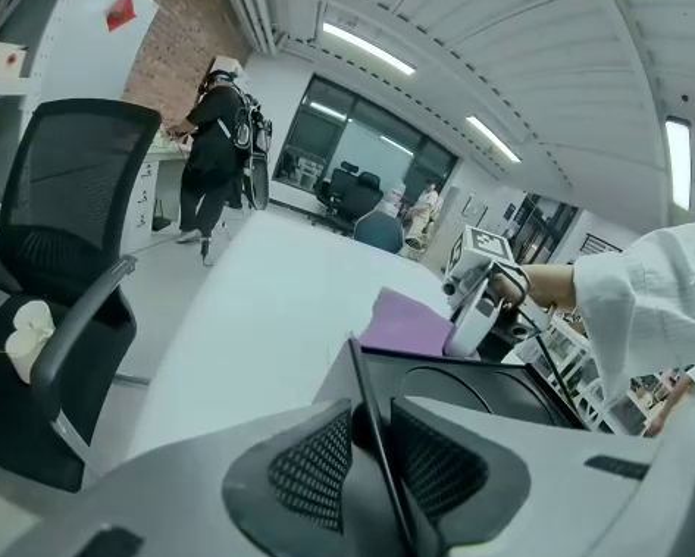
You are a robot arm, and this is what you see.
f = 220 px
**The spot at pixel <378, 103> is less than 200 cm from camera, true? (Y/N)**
N.

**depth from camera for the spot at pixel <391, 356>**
13.8 cm.

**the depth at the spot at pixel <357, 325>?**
33.3 cm.

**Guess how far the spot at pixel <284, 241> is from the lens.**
49.6 cm.

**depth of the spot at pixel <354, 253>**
61.6 cm.

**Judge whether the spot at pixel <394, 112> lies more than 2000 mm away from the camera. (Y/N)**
Y.

